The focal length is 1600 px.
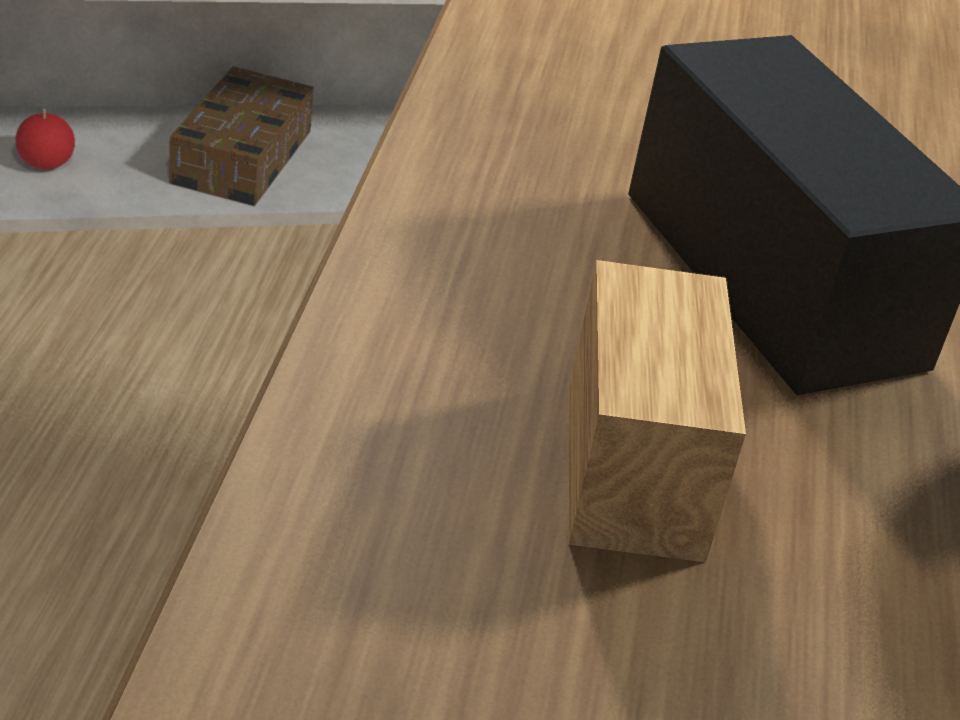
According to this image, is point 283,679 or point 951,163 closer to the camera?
point 283,679

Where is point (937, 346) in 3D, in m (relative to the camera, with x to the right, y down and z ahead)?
(0.108, -0.003, 0.376)

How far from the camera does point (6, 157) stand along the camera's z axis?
1.692m

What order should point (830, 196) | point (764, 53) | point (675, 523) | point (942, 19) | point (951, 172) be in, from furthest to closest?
point (942, 19) → point (951, 172) → point (764, 53) → point (830, 196) → point (675, 523)

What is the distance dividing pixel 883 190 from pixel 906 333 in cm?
3.5

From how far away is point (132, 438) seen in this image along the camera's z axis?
1.399m

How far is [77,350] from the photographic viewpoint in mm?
1483

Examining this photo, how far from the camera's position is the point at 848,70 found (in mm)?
505

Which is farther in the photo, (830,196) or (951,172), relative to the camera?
(951,172)

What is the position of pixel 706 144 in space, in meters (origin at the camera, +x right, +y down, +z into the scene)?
(0.055, -0.052, 0.387)

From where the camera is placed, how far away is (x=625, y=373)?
0.309 metres

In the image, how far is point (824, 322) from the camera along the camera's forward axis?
0.354 meters

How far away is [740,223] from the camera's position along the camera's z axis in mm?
378

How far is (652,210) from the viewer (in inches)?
16.37

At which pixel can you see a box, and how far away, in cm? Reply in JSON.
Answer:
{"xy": [801, 210], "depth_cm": 35.4}

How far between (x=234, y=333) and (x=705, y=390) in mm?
1257

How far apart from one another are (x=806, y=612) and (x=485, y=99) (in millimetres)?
201

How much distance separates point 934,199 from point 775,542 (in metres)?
0.088
